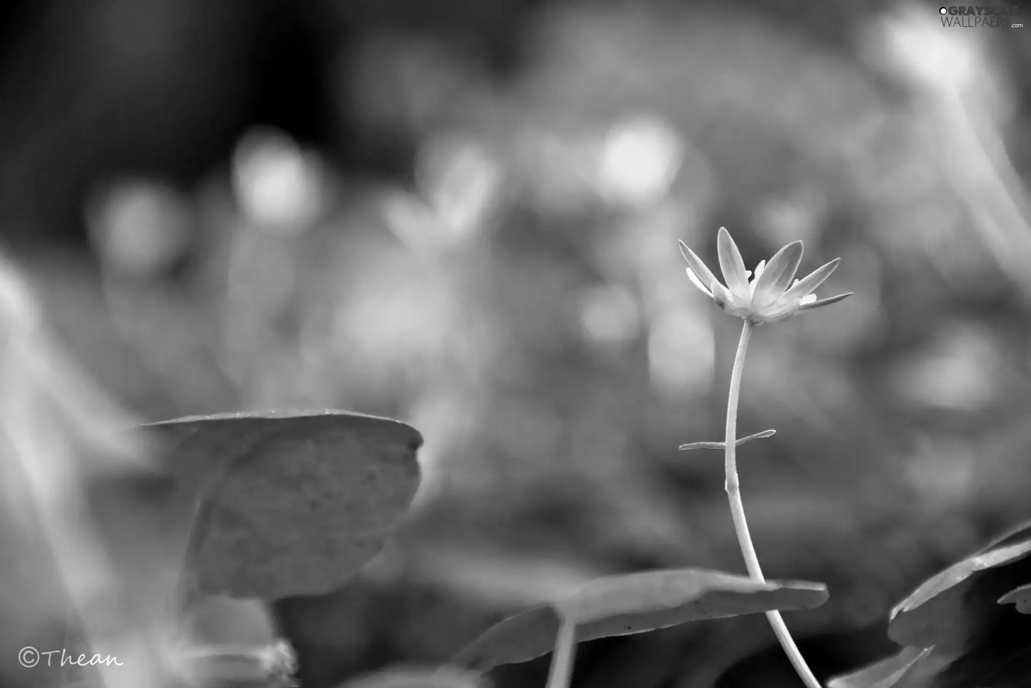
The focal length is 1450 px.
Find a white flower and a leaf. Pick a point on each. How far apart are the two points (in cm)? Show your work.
White flower: at (763, 282), depth: about 18.2 cm
Leaf: at (636, 609), depth: about 15.9 cm
Difference across the image: about 4.1 cm
Depth difference = 18.2 - 15.9 = 2.3 cm
Distance = sqrt(difference across the image^2 + depth difference^2) = sqrt(4.1^2 + 2.3^2) = 4.7 cm
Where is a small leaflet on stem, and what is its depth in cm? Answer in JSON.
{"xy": [724, 444], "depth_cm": 18.0}
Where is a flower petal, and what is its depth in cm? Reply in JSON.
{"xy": [731, 264], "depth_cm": 18.5}
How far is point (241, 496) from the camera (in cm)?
19.2
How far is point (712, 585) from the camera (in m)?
0.16
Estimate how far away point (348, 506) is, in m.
0.19
